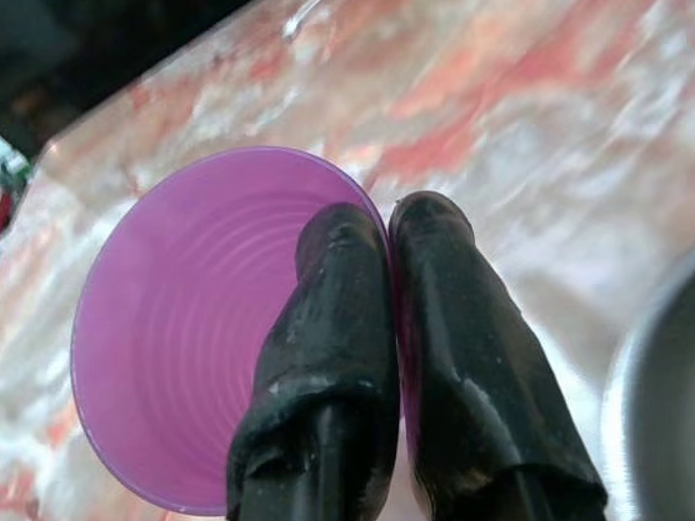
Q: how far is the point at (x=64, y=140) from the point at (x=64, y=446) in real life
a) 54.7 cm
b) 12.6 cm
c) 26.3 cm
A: a)
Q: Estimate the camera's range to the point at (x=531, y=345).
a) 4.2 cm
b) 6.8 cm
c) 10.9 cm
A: b)
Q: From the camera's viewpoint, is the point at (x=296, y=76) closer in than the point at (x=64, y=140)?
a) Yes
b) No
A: a)
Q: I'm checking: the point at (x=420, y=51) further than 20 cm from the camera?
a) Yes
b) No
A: a)
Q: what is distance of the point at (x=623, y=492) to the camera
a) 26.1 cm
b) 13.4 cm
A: b)
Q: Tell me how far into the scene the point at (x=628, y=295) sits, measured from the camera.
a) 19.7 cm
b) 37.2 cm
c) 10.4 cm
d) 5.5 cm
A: a)
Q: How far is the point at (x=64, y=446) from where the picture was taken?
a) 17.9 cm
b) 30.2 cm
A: b)
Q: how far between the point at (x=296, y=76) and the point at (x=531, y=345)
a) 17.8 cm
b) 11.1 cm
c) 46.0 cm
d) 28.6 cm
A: c)
